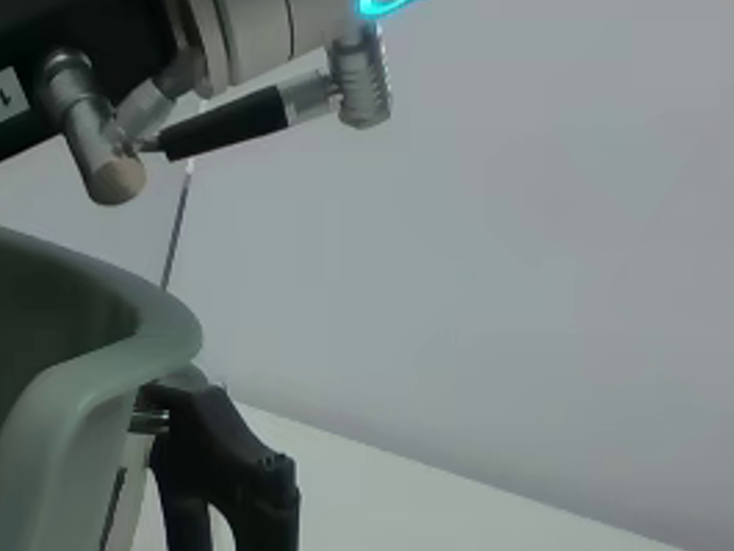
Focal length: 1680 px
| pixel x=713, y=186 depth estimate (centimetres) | 84.2 |
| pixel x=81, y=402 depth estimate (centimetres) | 21.1 |
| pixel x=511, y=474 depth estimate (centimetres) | 88.2 |
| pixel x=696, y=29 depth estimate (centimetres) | 83.6 |
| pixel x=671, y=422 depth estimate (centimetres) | 85.9 |
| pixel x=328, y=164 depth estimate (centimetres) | 88.5 |
